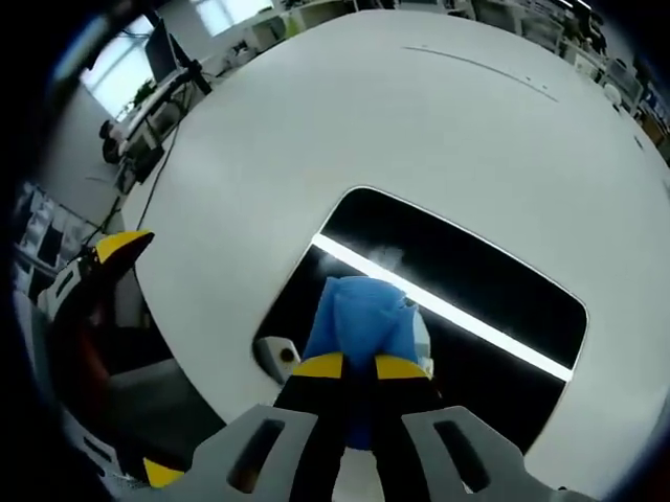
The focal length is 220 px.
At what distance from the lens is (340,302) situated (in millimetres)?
105

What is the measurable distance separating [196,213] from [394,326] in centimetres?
24.3

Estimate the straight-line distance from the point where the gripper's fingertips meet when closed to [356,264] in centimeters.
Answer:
5.4

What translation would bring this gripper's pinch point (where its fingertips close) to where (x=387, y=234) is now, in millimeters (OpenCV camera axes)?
(16, -69, 22)

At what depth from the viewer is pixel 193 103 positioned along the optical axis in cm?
61.0

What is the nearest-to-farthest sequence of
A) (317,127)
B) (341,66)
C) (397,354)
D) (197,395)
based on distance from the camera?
(397,354) < (197,395) < (317,127) < (341,66)

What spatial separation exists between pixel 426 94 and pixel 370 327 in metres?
0.263

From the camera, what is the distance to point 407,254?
0.143 metres

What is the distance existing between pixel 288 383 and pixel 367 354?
0.041m

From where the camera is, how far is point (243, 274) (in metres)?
0.171

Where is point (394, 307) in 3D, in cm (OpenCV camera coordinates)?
(2.3, 2.6, 10.5)

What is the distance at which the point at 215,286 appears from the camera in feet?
0.570

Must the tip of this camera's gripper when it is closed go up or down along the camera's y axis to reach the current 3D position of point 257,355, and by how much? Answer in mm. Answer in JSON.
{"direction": "down", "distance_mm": 19}

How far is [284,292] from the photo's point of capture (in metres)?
0.153

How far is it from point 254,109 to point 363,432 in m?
0.394

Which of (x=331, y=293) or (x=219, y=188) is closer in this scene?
(x=331, y=293)

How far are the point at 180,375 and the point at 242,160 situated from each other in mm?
250

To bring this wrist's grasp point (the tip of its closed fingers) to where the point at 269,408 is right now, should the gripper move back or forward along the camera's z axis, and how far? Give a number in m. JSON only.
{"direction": "back", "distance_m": 0.072}

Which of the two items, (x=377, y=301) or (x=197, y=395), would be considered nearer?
(x=377, y=301)

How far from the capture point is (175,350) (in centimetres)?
16.2

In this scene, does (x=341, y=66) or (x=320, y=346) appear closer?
(x=320, y=346)

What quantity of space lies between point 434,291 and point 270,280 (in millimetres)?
119

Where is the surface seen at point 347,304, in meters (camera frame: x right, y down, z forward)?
(0.000, 0.024, 0.104)

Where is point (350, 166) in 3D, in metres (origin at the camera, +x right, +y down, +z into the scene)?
(0.002, -0.077, 0.182)

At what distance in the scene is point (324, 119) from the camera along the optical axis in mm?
214

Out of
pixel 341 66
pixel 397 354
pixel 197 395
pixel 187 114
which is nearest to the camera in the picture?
pixel 397 354

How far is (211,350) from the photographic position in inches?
6.08
